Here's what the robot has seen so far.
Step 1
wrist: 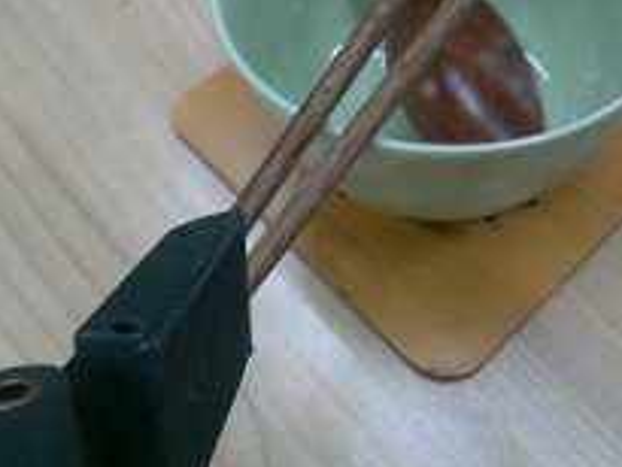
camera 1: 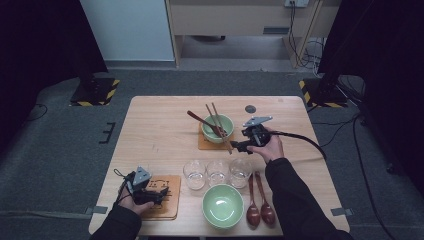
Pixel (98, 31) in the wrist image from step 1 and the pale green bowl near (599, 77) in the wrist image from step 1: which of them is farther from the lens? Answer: pixel (98, 31) in the wrist image from step 1
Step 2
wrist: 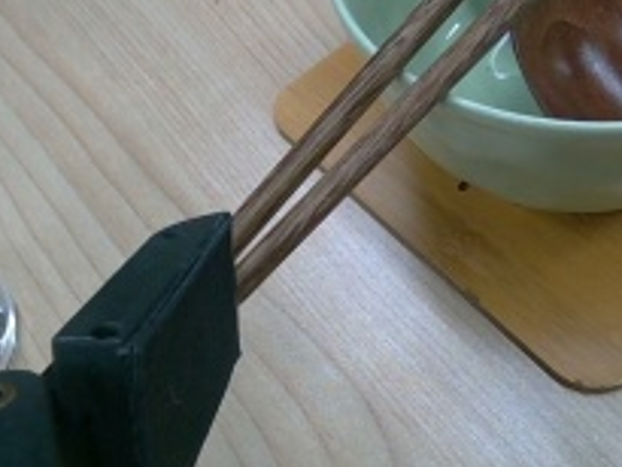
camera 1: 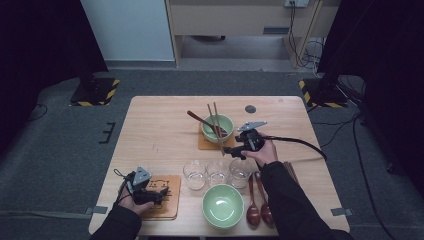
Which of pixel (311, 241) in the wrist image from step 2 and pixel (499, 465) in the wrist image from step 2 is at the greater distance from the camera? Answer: pixel (311, 241) in the wrist image from step 2
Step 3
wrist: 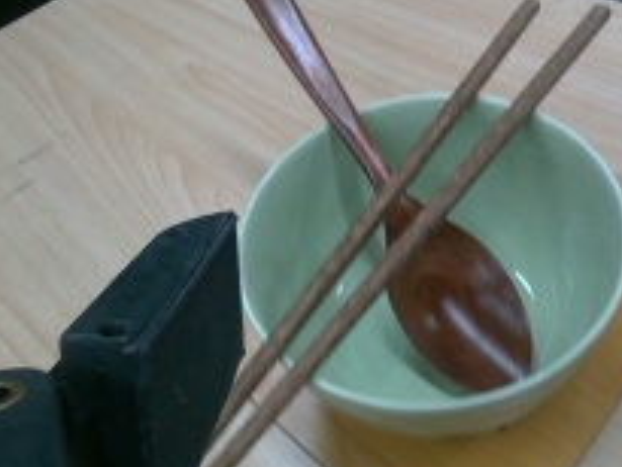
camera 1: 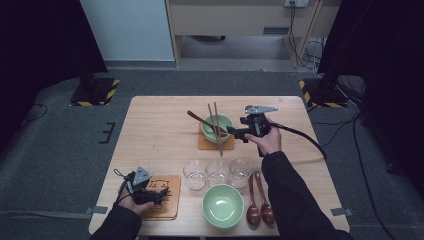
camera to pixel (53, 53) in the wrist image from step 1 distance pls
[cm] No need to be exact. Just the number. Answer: 27
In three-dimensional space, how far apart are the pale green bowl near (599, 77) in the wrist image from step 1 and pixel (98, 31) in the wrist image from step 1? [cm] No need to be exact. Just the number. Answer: 19
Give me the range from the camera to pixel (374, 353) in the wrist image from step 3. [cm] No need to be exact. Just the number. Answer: 25
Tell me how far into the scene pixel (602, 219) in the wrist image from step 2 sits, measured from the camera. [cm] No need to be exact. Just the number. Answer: 17
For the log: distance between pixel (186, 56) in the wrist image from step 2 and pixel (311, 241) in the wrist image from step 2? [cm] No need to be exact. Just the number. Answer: 10
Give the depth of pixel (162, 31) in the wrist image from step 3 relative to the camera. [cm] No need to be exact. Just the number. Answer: 44
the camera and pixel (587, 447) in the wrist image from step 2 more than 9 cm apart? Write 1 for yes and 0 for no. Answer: 1
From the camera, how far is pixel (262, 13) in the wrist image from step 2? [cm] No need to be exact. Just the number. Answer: 25
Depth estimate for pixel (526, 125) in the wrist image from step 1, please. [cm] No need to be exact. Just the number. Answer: 18
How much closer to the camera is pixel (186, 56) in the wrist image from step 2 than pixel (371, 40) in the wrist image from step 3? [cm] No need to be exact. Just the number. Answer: 13
